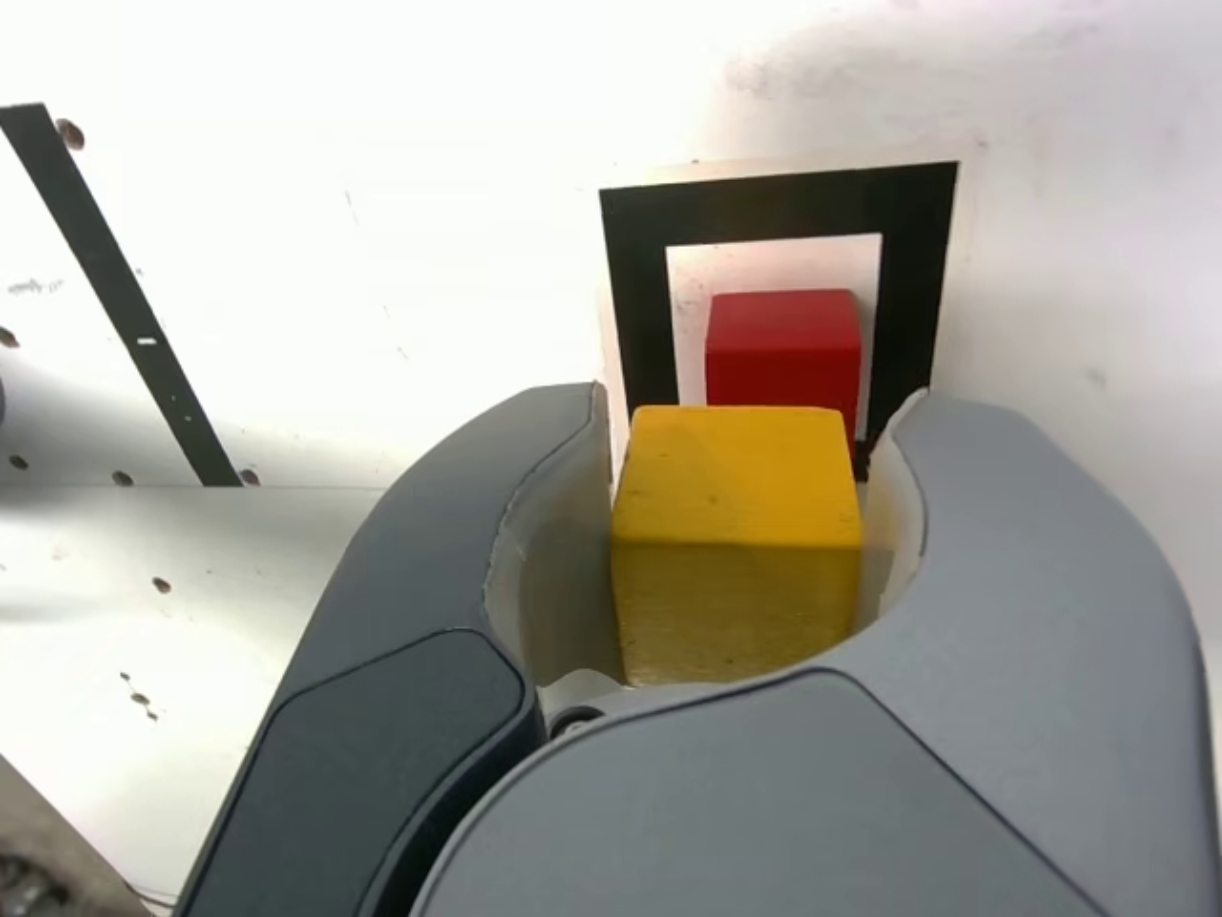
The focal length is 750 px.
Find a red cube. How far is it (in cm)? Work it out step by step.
Position in the image: (787, 344)
Edges: (705, 372), (858, 372)
Span in the image = 858 - 705 = 153 px
Real span ≈ 3.9 cm
Depth = focal length * real span / span in the image = 750 * 3.9 / 153 = 19.1 cm
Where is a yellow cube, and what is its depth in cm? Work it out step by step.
Position in the image: (736, 524)
Edges: (611, 546), (858, 546)
Span in the image = 858 - 611 = 247 px
Real span ≈ 3.6 cm
Depth = focal length * real span / span in the image = 750 * 3.6 / 247 = 10.9 cm
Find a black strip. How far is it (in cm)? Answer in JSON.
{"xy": [41, 151], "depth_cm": 24.0}
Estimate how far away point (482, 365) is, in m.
0.259
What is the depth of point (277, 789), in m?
0.064
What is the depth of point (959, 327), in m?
0.222
